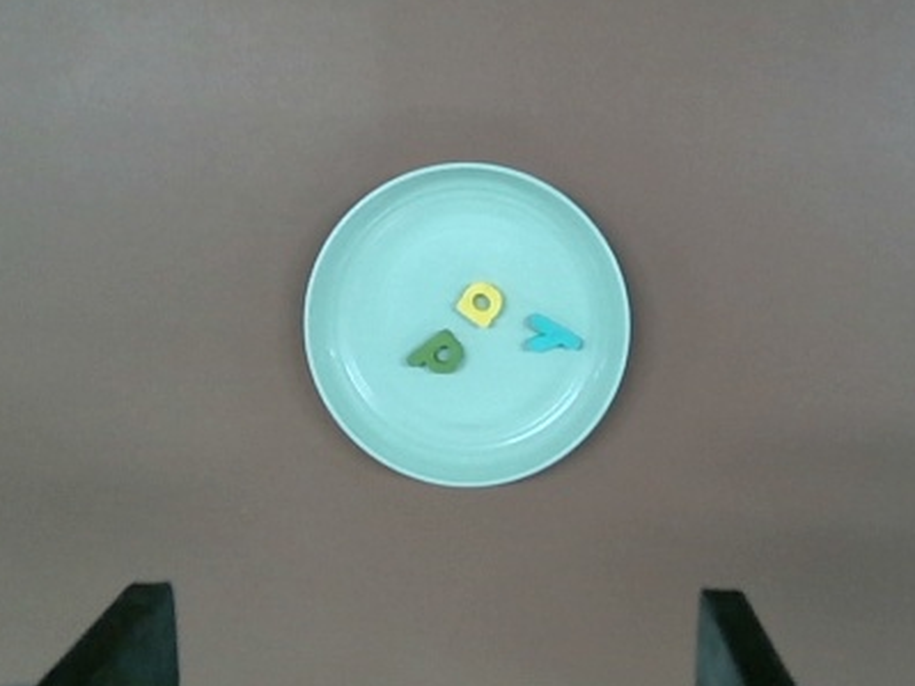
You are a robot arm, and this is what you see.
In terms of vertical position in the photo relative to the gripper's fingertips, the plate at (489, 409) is further up.
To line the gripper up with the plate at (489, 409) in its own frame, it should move 0.6 cm right and 6.5 cm down.
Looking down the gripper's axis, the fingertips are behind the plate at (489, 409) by 39.5 cm.
